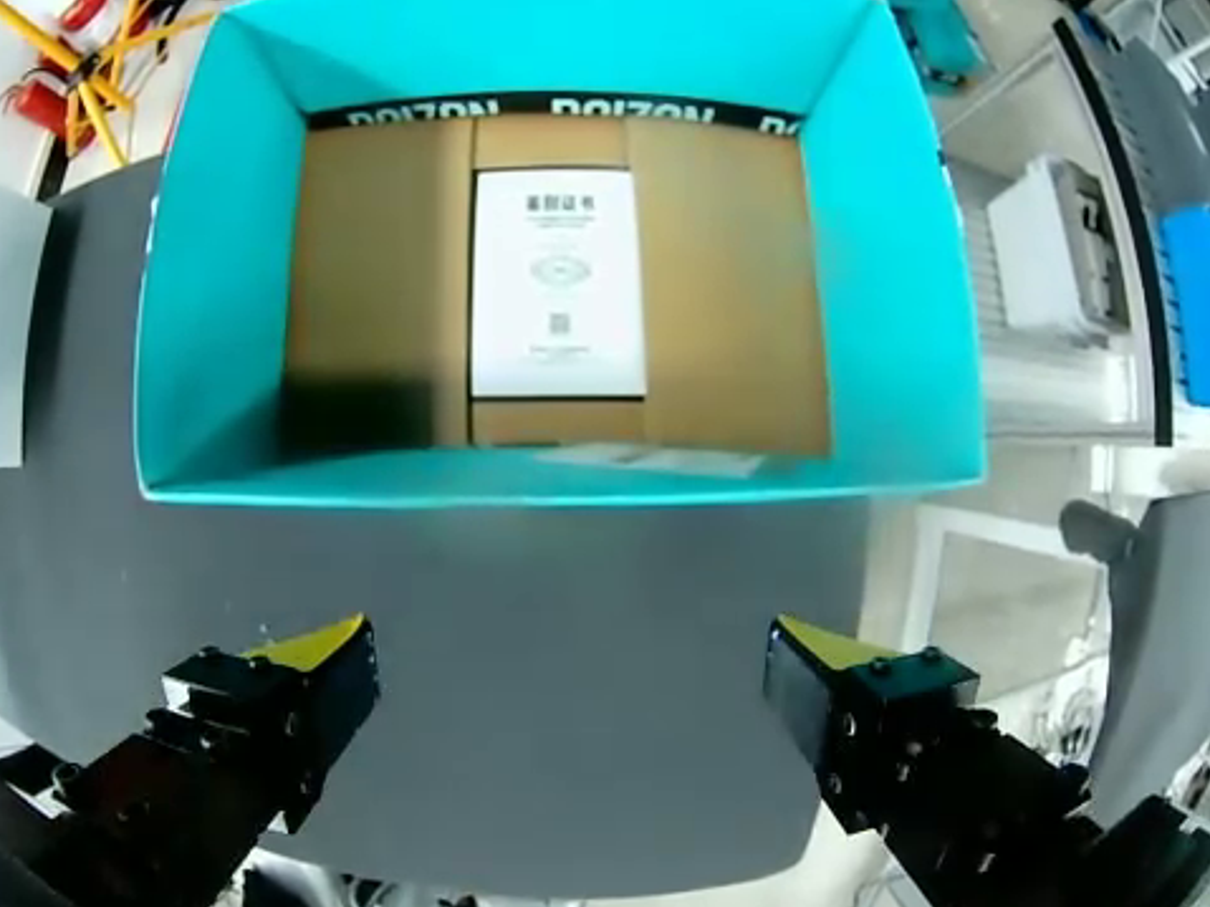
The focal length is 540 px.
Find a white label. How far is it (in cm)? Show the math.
Position in the image: (559, 334)
Endpoints: (473, 284), (640, 284)
Span in pixels = 640 - 473 = 167 px
Physical span ~ 11.2 cm
Depth = focal length * physical span / span in pixels = 540 * 11.2 / 167 = 36.2 cm
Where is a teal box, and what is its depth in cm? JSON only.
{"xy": [637, 21], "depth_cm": 24.5}
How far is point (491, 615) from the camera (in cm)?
34.9
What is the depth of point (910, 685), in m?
0.07
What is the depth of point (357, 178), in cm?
33.8
